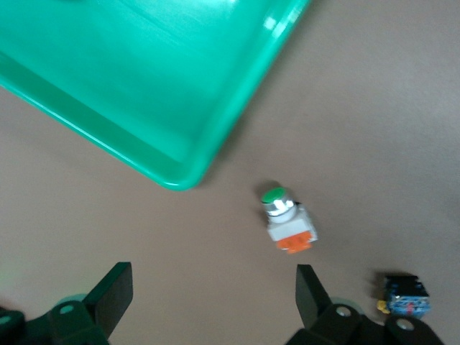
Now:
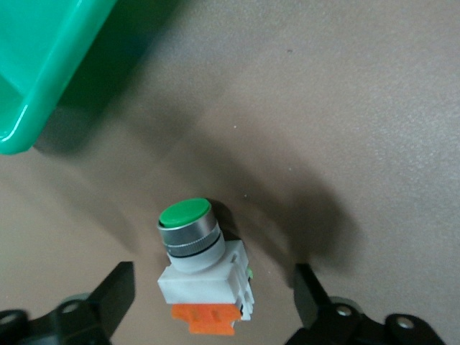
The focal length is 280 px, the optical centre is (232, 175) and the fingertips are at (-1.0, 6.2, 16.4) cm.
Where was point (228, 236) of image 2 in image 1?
[296, 203]
